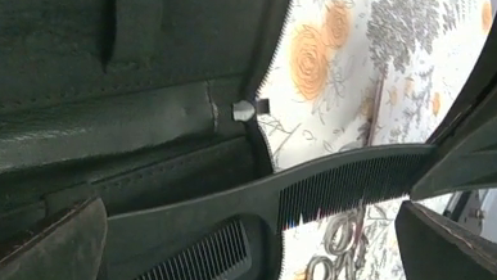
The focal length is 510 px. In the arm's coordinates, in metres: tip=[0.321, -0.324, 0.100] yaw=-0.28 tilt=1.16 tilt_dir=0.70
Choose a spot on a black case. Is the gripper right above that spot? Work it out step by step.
Black case: pixel (73, 3)
Spot straight below the gripper: (115, 197)
Offset right in the picture ≈ -0.024 m
Offset up in the picture ≈ 0.066 m
Picture right, in the arm's axes = (cos(yaw), sin(yaw)) = (cos(-0.28), sin(-0.28)) = (0.961, -0.276)
Picture up, in the arm's axes = (-sin(yaw), cos(yaw)) = (0.276, 0.961)
Move = offset right · picture right + offset up · picture up = -0.024 · (0.961, -0.276) + 0.066 · (0.276, 0.961) = (-0.005, 0.070) m
Target = tip + move = (0.321, -0.324) + (-0.005, 0.070) = (0.316, -0.254) m
Distance to move = √((-0.005)² + 0.070²) = 0.070 m
Lined up (within 0.02 m)? 0.070 ≥ 0.02, so no
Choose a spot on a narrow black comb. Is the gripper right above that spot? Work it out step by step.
Narrow black comb: pixel (344, 180)
Spot straight below the gripper: (115, 197)
Offset right in the picture ≈ 0.110 m
Offset up in the picture ≈ 0.002 m
Picture right, in the arm's axes = (cos(yaw), sin(yaw)) = (cos(-0.28), sin(-0.28)) = (0.961, -0.276)
Picture up, in the arm's axes = (-sin(yaw), cos(yaw)) = (0.276, 0.961)
Move = offset right · picture right + offset up · picture up = 0.110 · (0.961, -0.276) + 0.002 · (0.276, 0.961) = (0.106, -0.028) m
Target = tip + move = (0.321, -0.324) + (0.106, -0.028) = (0.427, -0.352) m
Distance to move = √(0.106² + (-0.028)²) = 0.110 m
Lined up (within 0.02 m)? 0.110 ≥ 0.02, so no
